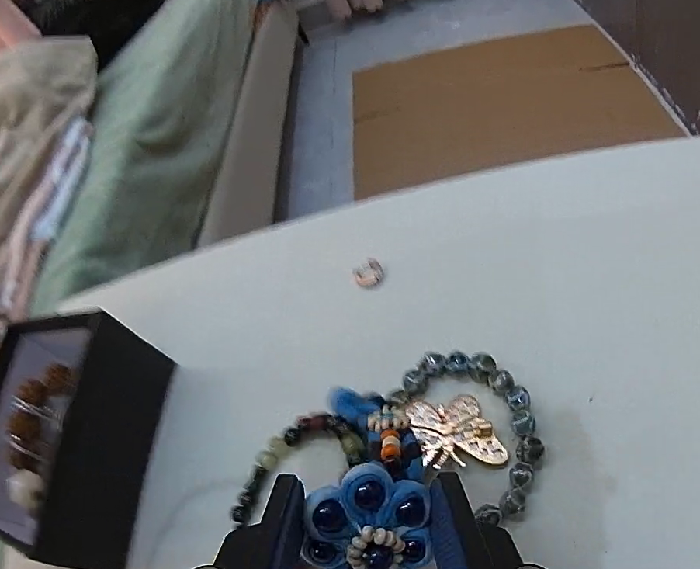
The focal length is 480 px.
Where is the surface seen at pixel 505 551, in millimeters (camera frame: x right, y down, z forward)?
(31, 52, 80)

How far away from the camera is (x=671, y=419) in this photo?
13.6 cm

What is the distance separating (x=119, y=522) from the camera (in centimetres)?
18.6

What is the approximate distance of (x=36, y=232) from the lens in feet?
1.34

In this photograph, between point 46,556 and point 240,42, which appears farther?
point 240,42

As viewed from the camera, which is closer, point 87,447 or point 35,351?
point 87,447

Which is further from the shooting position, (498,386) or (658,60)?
(658,60)

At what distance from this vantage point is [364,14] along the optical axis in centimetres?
146.1

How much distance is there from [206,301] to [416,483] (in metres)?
0.18

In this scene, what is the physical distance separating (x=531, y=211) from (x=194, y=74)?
0.63m

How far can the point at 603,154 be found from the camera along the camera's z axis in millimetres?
211

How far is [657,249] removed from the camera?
0.568ft

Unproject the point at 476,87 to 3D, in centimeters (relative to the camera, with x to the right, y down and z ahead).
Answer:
(28.1, -46.0, 100.6)

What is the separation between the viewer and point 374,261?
0.734ft

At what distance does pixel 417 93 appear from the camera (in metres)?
1.07

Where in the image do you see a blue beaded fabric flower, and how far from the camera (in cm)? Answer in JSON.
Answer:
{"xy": [368, 528], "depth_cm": 10.1}

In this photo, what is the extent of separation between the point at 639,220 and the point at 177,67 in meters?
0.65

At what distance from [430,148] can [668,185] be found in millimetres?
783
